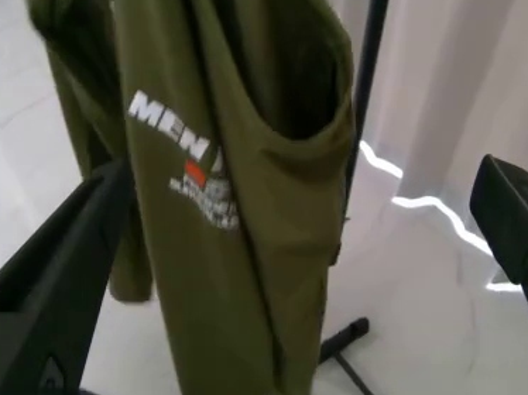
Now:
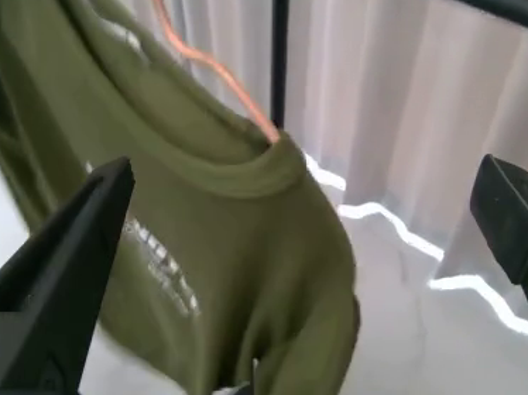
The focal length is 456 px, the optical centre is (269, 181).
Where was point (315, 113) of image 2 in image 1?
[377, 97]
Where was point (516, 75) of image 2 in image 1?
out of view
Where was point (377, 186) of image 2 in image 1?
[436, 180]
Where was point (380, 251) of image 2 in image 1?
[435, 247]
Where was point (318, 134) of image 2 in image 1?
[378, 119]
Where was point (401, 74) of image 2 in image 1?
[480, 59]
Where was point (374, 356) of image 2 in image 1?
[423, 356]
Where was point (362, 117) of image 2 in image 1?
[430, 104]
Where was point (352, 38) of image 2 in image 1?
[428, 18]
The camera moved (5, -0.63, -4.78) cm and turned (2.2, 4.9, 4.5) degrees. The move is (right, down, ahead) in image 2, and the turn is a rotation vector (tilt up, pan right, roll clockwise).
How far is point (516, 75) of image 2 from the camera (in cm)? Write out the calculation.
In image 1: out of view, so can't triangulate
Depth by eye ≈ 101.0 cm
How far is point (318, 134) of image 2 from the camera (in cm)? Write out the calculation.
In image 1: (378, 119)
Lens distortion: small
Without the rotation = (378, 119) rotated by (-2.2, -4.9, -4.5) degrees = (333, 131)
Shift in x = 333 - 318 = 15 px
Pixels from centre = 333 - 269 = 64 px
Depth = (focal length * move right - pixels from centre * move ahead) / shift = (456 * 5 - 64 * (-4.78)) / 15 = (2280 - (-305.92)) / 15 = 2585.92 / 15 = 172.4 cm
